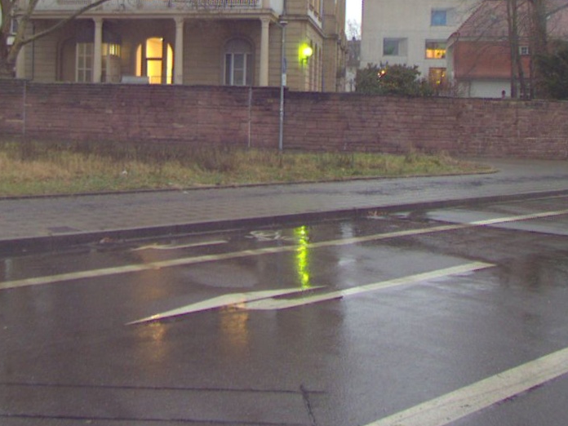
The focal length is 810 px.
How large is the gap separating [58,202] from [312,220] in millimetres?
4019

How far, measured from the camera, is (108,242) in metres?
10.1

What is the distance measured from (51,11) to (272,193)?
99.0 ft

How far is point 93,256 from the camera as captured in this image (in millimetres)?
8856

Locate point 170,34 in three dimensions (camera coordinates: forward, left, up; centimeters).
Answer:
(4332, 621, 933)

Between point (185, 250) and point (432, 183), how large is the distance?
399 inches

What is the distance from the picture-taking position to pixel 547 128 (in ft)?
110

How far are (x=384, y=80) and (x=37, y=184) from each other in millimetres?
20183

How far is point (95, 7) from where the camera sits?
4069 cm

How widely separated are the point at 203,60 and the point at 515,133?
57.3 ft

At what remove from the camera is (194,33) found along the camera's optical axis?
43.2 meters

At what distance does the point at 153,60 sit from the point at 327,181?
32567 millimetres

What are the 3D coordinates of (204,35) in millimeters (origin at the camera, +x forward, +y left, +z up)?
(43065, 4273, 9208)

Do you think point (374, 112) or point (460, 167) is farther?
point (374, 112)

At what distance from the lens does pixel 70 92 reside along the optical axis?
102 feet

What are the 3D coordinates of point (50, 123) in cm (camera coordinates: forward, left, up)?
(3139, 935, 339)

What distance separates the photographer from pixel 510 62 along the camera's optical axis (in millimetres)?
69403

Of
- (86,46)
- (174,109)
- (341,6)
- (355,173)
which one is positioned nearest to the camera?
(355,173)

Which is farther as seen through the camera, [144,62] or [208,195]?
[144,62]

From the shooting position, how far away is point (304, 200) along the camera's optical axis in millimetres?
14431

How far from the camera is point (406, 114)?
31.4 m

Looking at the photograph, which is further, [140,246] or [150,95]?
[150,95]

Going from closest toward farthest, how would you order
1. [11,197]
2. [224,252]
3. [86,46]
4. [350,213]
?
[224,252]
[11,197]
[350,213]
[86,46]
